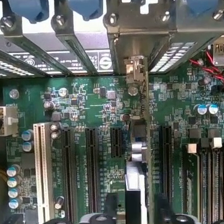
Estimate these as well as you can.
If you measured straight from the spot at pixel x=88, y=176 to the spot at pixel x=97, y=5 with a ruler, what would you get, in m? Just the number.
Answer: 0.149
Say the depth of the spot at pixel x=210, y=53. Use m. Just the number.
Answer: 0.188
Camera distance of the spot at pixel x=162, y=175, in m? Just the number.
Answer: 0.202
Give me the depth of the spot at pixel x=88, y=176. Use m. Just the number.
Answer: 0.203
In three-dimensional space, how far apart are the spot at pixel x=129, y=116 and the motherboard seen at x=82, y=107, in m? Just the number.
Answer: 0.040
